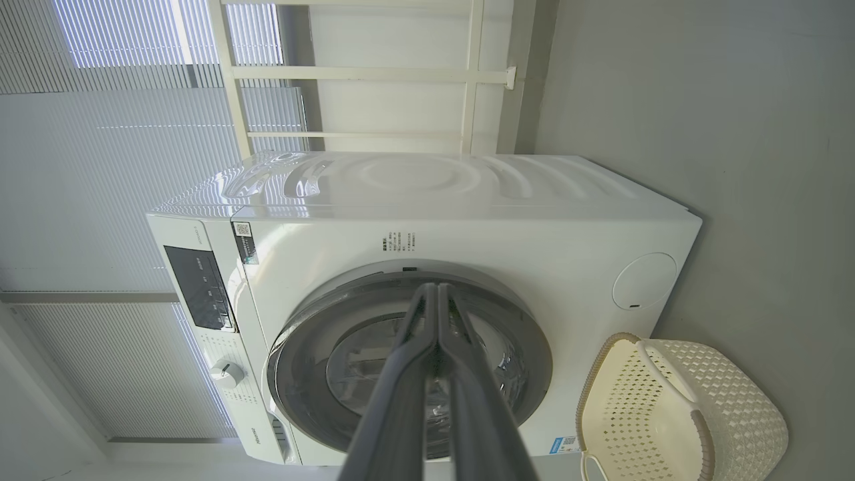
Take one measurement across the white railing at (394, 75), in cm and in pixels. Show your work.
Actual span ≈ 91.8 cm
Edge pixels: (223, 79), (515, 73)
Span in the image = sqrt((515 - 223)^2 + (79 - 73)^2) = 292 px
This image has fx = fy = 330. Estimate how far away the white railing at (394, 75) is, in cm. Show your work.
Distance = focal length * actual span / span in the image = 330 * 91.8 / 292 = 103.7 cm
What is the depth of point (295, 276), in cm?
46.5
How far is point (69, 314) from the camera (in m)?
1.460
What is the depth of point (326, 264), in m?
0.460
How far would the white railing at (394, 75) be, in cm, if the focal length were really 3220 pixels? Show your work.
Distance = focal length * actual span / span in the image = 3220 * 91.8 / 292 = 1012.3 cm
